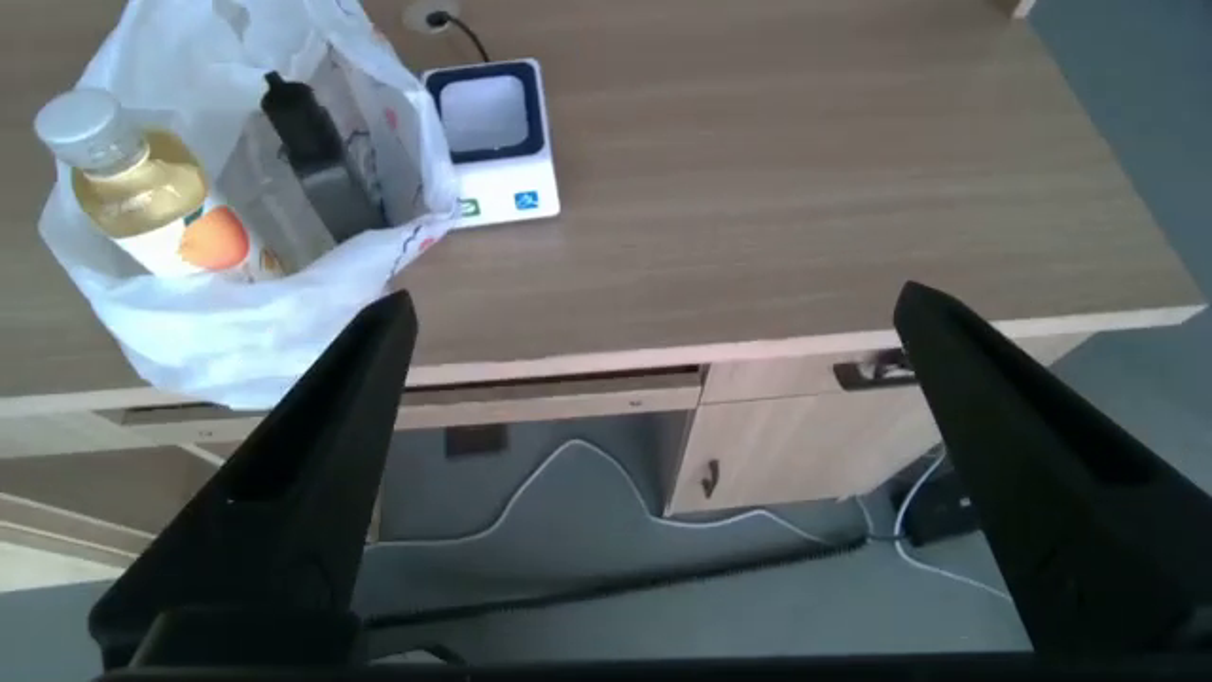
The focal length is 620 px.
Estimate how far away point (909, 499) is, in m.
1.100
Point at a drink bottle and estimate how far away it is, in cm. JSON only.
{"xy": [133, 179], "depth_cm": 32.6}
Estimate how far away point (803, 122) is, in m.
0.544
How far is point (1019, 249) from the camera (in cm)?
47.3
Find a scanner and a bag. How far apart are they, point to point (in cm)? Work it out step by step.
Scanner: at (489, 143), depth ~ 45.3 cm
Bag: at (209, 305), depth ~ 36.9 cm
Gap in the image plane ~ 19.8 cm
Depth gap = 45.3 - 36.9 = 8.4 cm
Straight-line distance = sqrt(gap in the image plane**2 + depth gap**2) = sqrt(19.8**2 + 8.4**2) = 21.5 cm
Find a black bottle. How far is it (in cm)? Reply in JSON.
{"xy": [313, 152], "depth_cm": 38.8}
